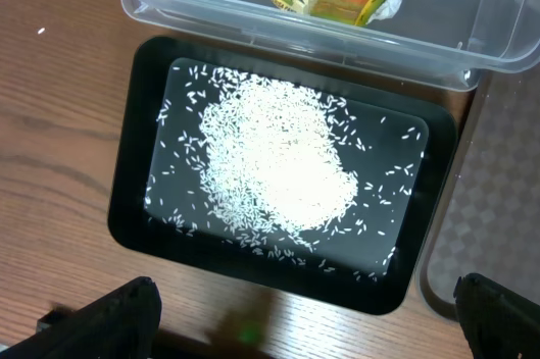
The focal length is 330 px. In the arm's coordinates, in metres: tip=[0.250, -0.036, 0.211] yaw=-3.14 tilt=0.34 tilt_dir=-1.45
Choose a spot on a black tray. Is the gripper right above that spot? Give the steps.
Black tray: at (374, 296)
Where the gripper would land: (312, 183)
Error right in the picture ~ 0.060 m
Error up in the picture ~ -0.105 m
Picture right, in the arm's axes = (cos(yaw), sin(yaw)) = (cos(-3.14), sin(-3.14)) = (-1.000, -0.002)
Picture up, in the arm's axes = (-sin(yaw), cos(yaw)) = (0.002, -1.000)
Move = error right * picture right + error up * picture up = 0.060 * (-1.000, -0.002) + (-0.105) * (0.002, -1.000) = (-0.060, 0.105) m
New position = tip + move = (0.250, -0.036) + (-0.060, 0.105) = (0.190, 0.069) m
Length of the move = sqrt((-0.060)**2 + 0.105**2) = 0.121 m
Lined up (within 0.02 m)? 0.121 >= 0.02, so no
